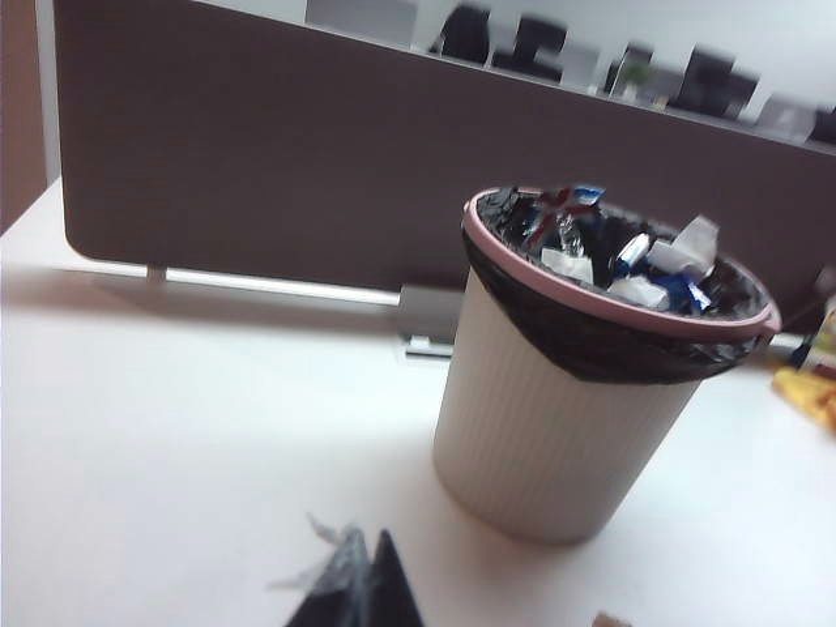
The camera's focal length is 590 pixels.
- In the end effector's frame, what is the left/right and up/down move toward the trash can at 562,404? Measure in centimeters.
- right: 10.7 cm, down: 19.8 cm
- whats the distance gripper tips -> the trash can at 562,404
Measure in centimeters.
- 37.3 cm
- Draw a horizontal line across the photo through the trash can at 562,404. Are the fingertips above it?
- no
